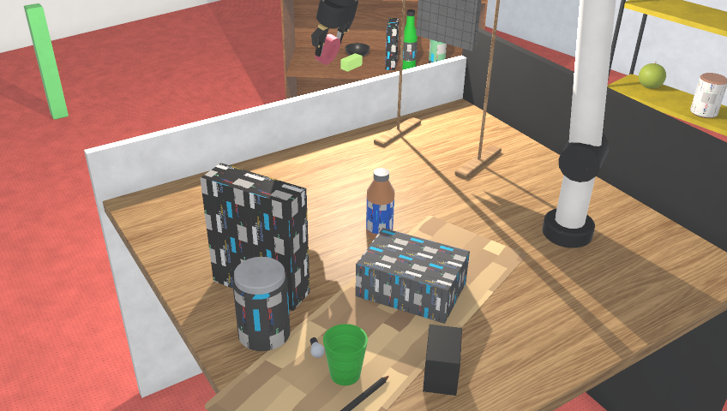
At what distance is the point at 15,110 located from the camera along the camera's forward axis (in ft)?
10.53

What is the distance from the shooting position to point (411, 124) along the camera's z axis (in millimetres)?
1818

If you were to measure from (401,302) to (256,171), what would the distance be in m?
0.56

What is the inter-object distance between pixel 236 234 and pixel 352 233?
298 millimetres

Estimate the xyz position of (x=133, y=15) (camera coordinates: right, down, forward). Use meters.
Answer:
(-1.326, -1.094, 4.163)

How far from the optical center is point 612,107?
154.8cm

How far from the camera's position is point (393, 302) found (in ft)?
4.12

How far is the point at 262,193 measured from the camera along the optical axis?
3.795ft

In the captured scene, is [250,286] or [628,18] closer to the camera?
[250,286]

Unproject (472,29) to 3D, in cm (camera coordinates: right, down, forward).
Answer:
(23.1, -37.3, 152.9)

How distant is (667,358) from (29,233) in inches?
78.95

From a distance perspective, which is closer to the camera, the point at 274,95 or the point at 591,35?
the point at 591,35

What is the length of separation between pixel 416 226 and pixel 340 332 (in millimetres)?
407

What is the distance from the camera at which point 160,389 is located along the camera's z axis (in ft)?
6.17

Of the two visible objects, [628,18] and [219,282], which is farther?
[628,18]

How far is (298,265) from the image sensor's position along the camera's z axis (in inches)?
48.17

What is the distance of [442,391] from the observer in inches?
43.25
